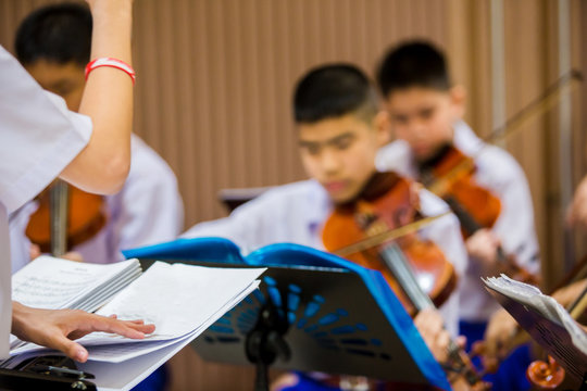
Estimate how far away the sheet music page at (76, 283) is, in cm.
197.6
